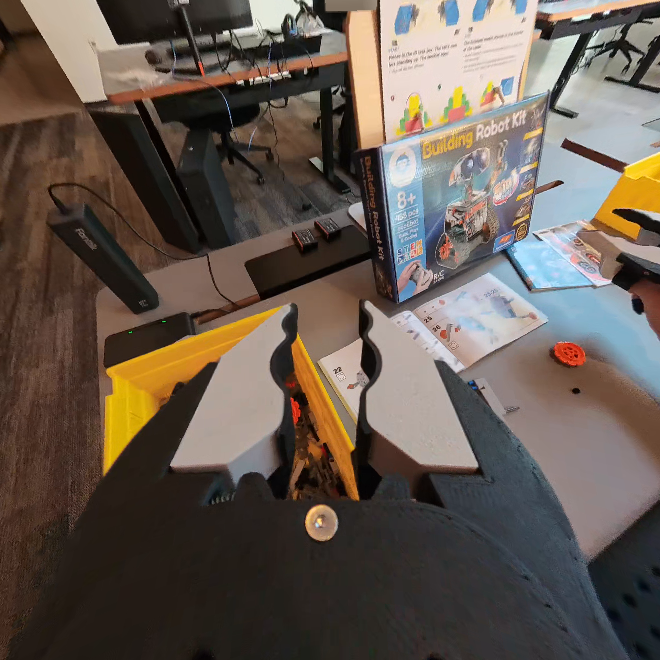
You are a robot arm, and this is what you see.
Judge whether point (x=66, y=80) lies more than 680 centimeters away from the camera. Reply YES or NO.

NO.

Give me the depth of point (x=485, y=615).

4 centimeters.

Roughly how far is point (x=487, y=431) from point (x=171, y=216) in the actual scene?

176 centimeters.

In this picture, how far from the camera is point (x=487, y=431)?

7 centimeters.

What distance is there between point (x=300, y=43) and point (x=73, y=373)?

183 centimeters.

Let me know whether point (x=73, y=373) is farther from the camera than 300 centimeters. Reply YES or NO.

NO.

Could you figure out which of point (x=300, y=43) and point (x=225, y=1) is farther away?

Point (x=300, y=43).

